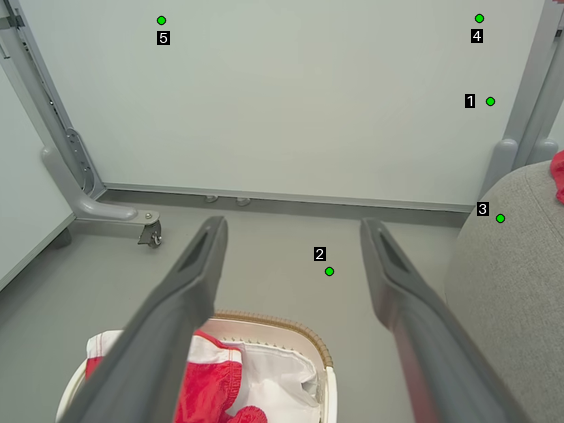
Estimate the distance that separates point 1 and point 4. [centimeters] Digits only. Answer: 14.3
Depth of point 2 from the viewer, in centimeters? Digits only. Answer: 69.5
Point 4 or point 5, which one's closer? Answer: point 4
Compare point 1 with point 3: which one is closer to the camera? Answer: point 3
